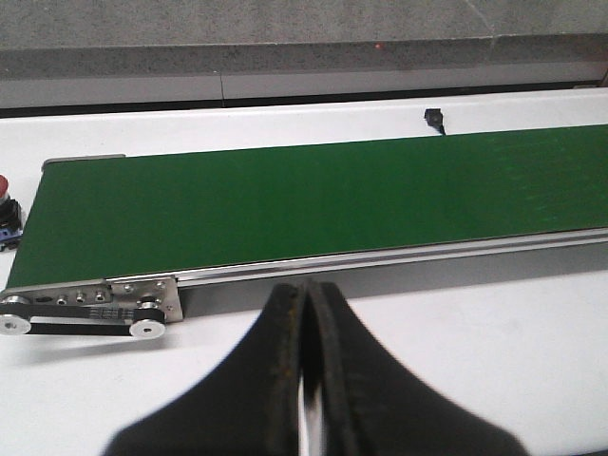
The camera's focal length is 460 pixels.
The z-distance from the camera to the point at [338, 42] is 24 inches.
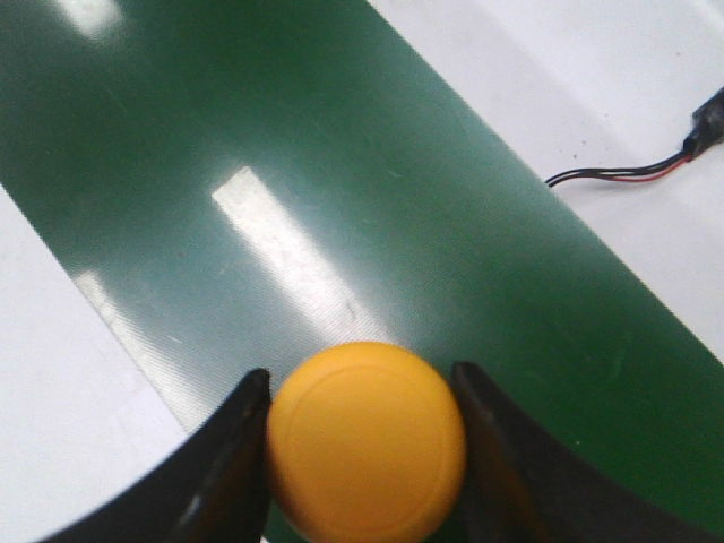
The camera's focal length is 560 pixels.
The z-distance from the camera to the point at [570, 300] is 7 inches.
